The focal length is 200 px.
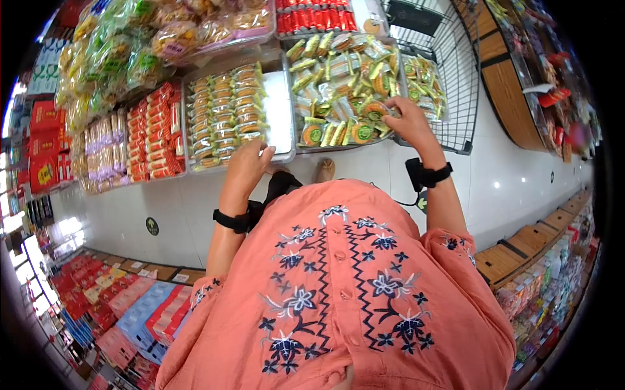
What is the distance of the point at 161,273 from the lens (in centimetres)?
138.7

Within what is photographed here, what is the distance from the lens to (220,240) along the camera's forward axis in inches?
13.75

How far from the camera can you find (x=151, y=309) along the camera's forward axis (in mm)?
929

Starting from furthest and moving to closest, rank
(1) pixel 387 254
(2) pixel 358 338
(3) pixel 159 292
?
(3) pixel 159 292, (1) pixel 387 254, (2) pixel 358 338

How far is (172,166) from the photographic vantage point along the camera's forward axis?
480mm

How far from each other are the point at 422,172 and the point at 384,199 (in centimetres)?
9.7

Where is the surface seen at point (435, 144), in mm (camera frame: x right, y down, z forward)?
(250, -92, 304)

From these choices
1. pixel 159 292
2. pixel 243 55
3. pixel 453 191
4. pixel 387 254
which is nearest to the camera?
pixel 387 254

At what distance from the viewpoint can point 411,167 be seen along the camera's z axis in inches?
14.53

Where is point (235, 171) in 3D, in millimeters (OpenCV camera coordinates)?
(-125, -42, 367)

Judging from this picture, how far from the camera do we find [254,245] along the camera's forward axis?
25.8cm

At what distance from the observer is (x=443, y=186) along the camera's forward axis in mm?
297

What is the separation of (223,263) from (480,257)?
83.91 inches

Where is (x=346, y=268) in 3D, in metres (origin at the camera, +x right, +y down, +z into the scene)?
(0.044, 0.073, 0.182)

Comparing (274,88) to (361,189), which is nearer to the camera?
(361,189)

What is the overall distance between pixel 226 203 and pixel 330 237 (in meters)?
0.215

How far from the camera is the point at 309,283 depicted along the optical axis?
179mm

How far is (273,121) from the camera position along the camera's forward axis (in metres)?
0.520

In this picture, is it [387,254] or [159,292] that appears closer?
[387,254]

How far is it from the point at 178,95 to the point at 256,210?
401mm

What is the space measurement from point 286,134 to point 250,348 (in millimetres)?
488

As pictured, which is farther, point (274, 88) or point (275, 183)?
point (275, 183)

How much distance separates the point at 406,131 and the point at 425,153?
0.182 feet
